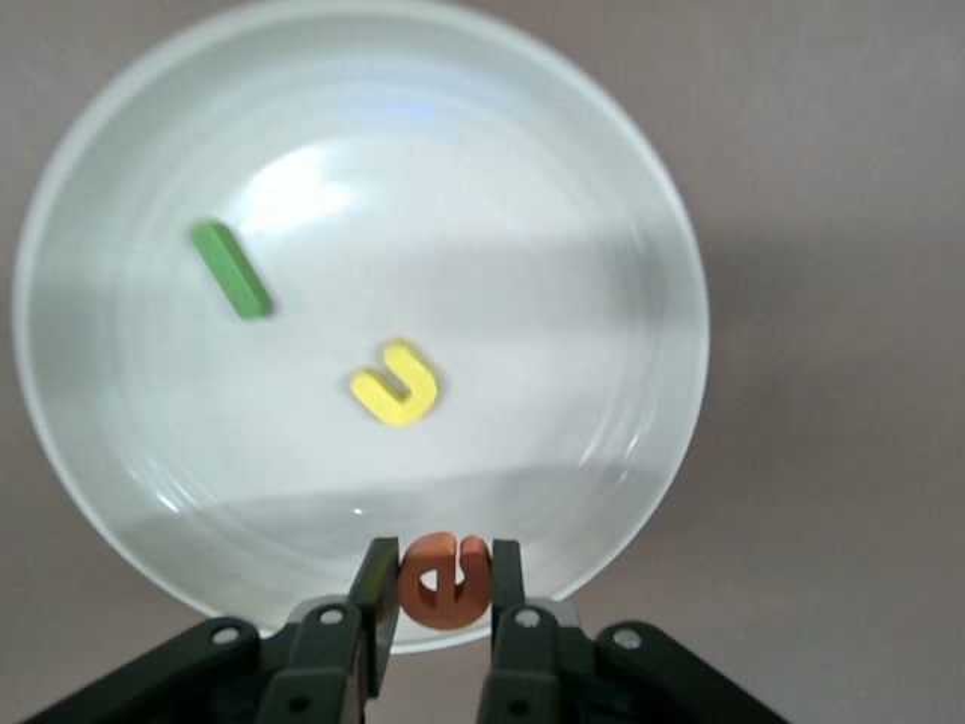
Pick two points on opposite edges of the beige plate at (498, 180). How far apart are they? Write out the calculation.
Actual span ≈ 19.4 cm
Edges: (16, 345), (702, 267)
Span in the image = √((702 - 16)² + (345 - 267)²) = 690 px
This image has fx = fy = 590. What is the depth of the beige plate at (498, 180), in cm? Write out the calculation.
Distance from the camera = focal length × actual span / span in the image = 590 × 19.4 / 690 = 16.6 cm
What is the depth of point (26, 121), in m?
0.169
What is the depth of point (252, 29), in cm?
14.5
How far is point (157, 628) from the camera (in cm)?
21.9
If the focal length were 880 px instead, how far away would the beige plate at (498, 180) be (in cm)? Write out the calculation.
Distance from the camera = focal length × actual span / span in the image = 880 × 19.4 / 690 = 24.7 cm
